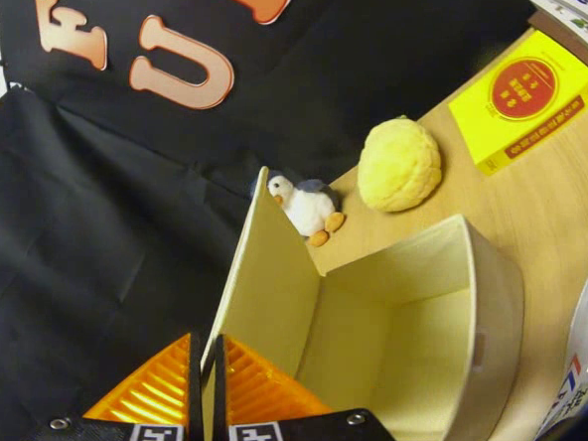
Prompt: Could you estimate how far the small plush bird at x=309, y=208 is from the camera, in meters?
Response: Around 0.729m.

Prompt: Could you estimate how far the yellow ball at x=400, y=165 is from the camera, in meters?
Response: Around 0.493m.

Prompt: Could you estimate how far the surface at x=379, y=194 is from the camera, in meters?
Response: Around 0.537m.

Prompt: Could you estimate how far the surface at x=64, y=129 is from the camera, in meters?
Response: Around 0.996m.

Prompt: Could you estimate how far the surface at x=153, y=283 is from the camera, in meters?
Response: Around 0.976m.

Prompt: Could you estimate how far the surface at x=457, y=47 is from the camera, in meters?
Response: Around 0.546m.

